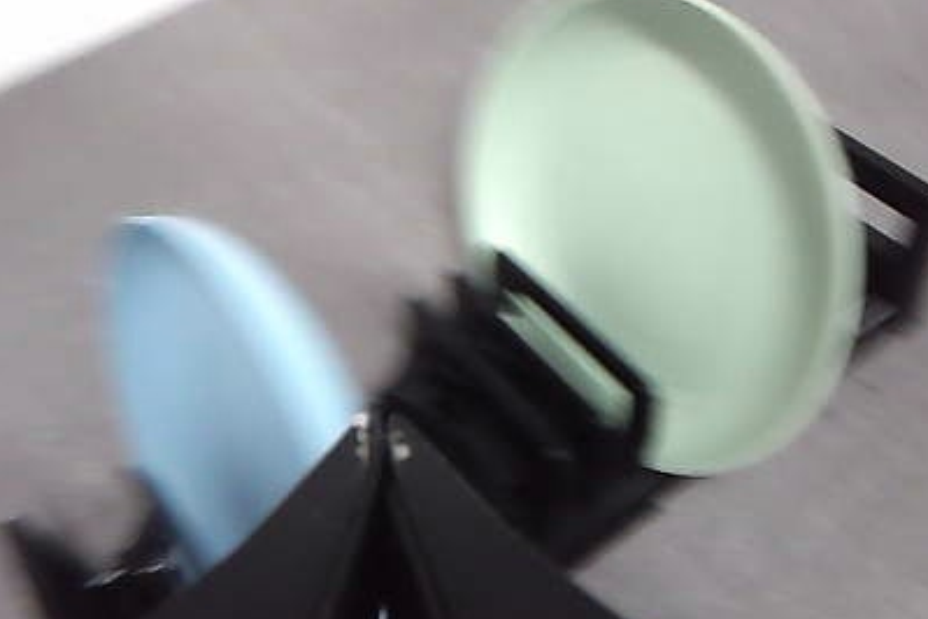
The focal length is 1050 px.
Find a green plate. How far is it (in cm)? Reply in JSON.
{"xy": [654, 161], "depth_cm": 45.2}
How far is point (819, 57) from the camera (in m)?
0.632
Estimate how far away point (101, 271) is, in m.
0.612
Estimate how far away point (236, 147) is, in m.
0.661
